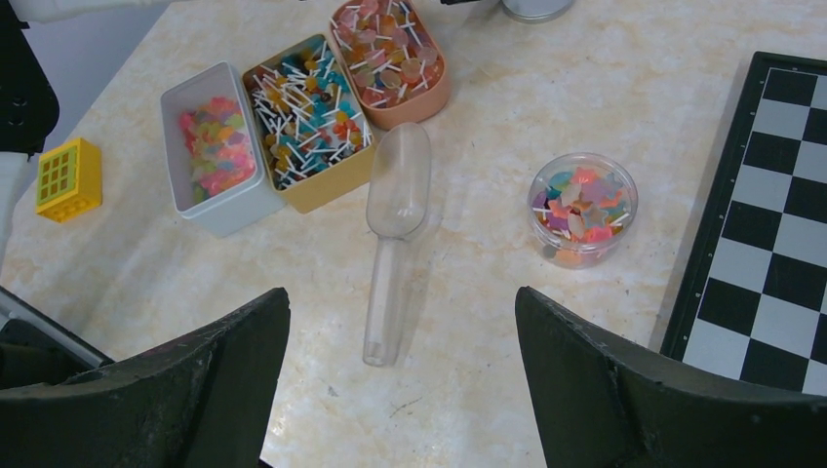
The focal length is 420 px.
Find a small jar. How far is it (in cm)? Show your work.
Pixel: (584, 190)
Edge pixels: (571, 154), (598, 262)
Size in the image = √((598 − 571)² + (262 − 154)²) = 111 px
Real size ≈ 9.2 cm
Depth = focal length × real size / size in the image = 420 × 9.2 / 111 = 34.8 cm
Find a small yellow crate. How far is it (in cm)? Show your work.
Pixel: (70, 195)
Edge pixels: (68, 142), (68, 218)
Size in the image = 218 − 142 = 76 px
Real size ≈ 10.3 cm
Depth = focal length × real size / size in the image = 420 × 10.3 / 76 = 56.9 cm
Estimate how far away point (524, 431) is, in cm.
33.5
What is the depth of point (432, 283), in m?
0.400
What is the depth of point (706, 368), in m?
0.304
